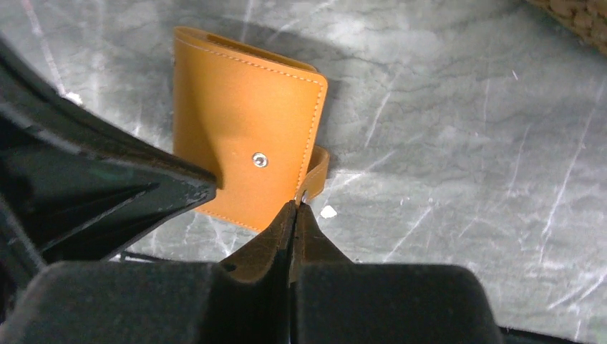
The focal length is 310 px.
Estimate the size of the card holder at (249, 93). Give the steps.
Actual size ≈ 10.2 cm
Edges: (251, 46), (251, 228)
Size in the image = 228 - 46 = 182 px
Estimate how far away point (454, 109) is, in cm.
14.4
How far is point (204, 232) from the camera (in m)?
0.226
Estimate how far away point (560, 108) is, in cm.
13.4
